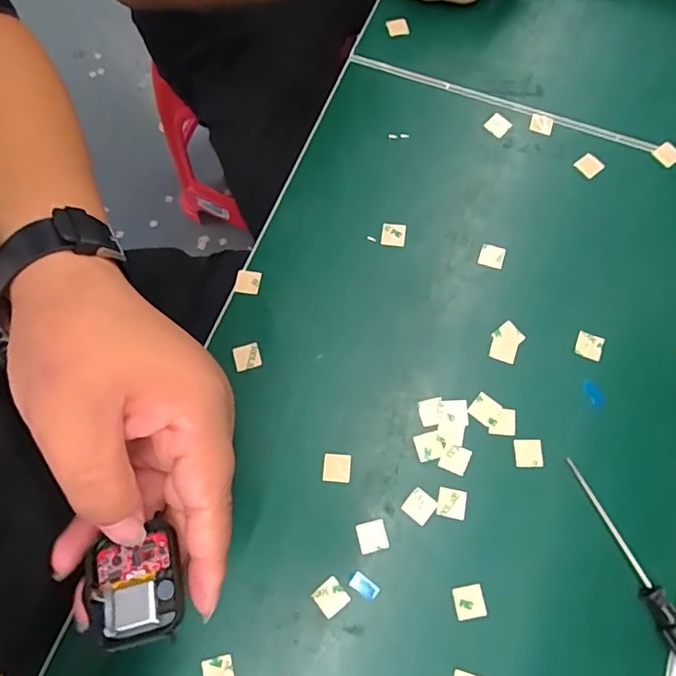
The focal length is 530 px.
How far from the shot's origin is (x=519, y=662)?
27.2 cm

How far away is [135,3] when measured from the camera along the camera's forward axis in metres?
0.518

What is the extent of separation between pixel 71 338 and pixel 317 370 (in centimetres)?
15.4

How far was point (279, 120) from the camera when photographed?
648 mm

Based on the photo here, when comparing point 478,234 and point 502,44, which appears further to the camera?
point 502,44

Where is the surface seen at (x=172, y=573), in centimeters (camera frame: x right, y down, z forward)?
(-6.6, 9.3, 20.9)

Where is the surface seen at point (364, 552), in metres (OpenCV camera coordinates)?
(0.015, 0.118, 0.290)

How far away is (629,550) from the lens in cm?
28.7

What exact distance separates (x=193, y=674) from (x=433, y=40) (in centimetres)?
44.9

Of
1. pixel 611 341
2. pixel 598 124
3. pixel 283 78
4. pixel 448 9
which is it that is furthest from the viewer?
pixel 283 78

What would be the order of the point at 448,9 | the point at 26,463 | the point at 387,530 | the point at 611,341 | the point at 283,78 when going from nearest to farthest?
the point at 26,463
the point at 387,530
the point at 611,341
the point at 448,9
the point at 283,78

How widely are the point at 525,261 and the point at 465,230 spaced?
0.044m

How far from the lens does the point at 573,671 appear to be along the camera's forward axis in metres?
0.267

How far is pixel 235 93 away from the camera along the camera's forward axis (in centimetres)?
64.2

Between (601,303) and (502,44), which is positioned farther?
(502,44)

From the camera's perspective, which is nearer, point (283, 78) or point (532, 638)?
point (532, 638)

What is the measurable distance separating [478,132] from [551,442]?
0.221 meters

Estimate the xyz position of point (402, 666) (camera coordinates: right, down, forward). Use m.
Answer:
(0.033, 0.169, 0.273)

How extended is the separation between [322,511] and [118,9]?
7.055 feet

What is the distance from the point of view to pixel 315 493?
0.301 m

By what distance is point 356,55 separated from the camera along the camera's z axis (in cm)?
39.8

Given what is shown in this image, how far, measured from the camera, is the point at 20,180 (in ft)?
0.959

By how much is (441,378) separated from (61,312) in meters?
0.208
